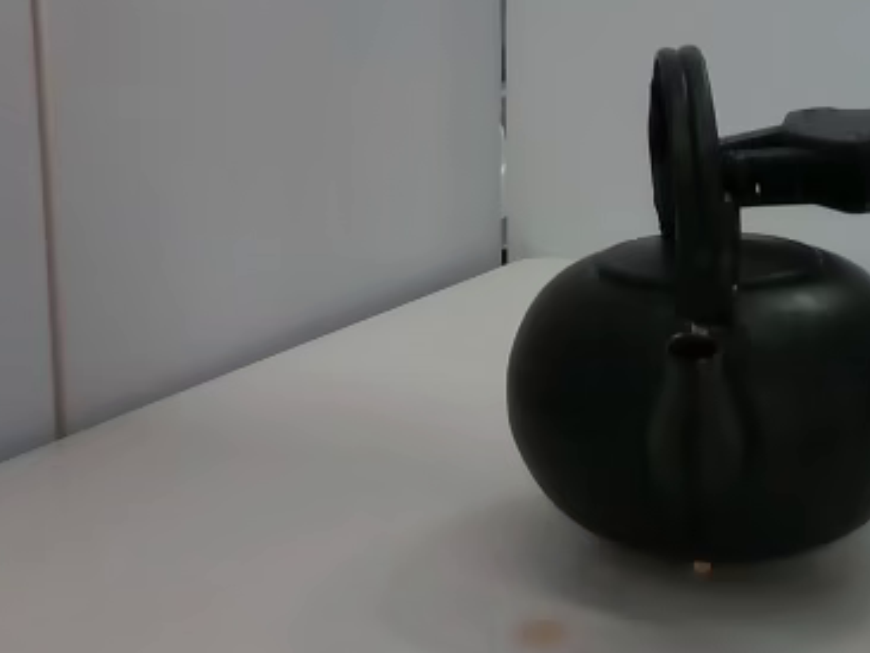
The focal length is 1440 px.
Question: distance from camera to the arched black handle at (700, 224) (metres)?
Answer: 0.420 m

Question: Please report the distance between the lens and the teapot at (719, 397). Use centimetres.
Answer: 41.9 cm

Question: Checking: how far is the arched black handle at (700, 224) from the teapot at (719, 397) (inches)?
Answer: 2.0 in

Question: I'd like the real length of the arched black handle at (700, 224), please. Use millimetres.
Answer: 83 mm

